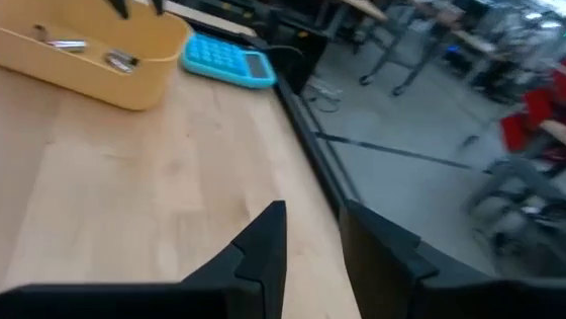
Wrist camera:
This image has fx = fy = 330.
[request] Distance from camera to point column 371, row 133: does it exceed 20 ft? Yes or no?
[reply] No.
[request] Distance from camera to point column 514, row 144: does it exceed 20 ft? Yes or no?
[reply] No.
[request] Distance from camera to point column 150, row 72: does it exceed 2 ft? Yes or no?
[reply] No.
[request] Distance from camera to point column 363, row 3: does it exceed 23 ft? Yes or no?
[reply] No.
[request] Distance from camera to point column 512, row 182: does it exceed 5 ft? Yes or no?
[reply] Yes.
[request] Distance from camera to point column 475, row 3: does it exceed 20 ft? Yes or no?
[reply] No.
